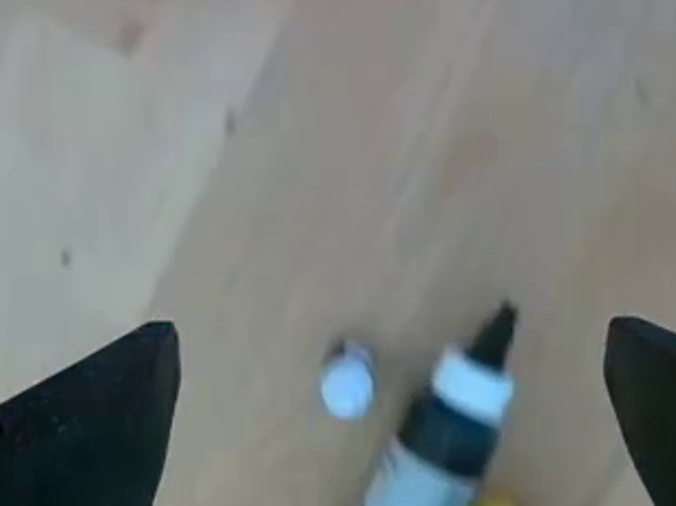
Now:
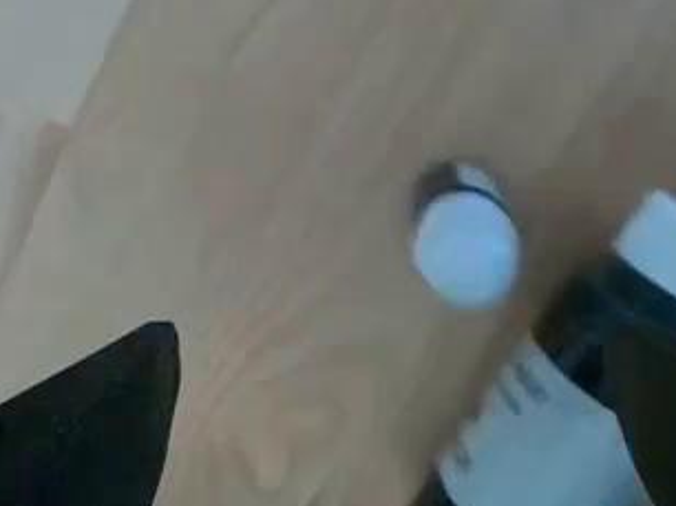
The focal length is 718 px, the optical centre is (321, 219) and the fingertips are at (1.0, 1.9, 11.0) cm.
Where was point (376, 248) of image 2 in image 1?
[307, 390]
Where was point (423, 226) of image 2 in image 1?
[326, 376]
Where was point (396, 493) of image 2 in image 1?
out of view
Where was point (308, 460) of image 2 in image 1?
out of view
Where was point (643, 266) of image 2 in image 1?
[445, 392]
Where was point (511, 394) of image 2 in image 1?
[387, 469]
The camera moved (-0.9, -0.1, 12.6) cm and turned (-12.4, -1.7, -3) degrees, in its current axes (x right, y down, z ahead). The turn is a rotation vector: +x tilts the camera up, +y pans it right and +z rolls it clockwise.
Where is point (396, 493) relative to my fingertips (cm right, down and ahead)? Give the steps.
Same point in image 1: out of view, so can't triangulate
Depth by eye ~ 17.8 cm
Right of the camera = (x - centre x) * depth / focal length = (396 - 321) * 17.8 / 718 = 1.9 cm
Down from the camera = (y - centre y) * depth / focal length = (493 - 219) * 17.8 / 718 = 6.8 cm
Offset = (right, down, depth) - fingertips = (1.9, 6.8, 17.8) - (1.0, 1.9, 11.0) = (0.9, 4.9, 6.8) cm
Is that point where the fingertips would close? no
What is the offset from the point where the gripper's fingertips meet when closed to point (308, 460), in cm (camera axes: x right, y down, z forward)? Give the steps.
Same point in image 1: out of view, so can't triangulate
Depth by eye ~ 17.9 cm
Right of the camera = (x - centre x) * depth / focal length = (308 - 321) * 17.9 / 718 = -0.3 cm
Down from the camera = (y - centre y) * depth / focal length = (460 - 219) * 17.9 / 718 = 6.0 cm
Offset = (right, down, depth) - fingertips = (-0.3, 6.0, 17.9) - (1.0, 1.9, 11.0) = (-1.3, 4.1, 6.9) cm
Is that point where the fingertips would close? no
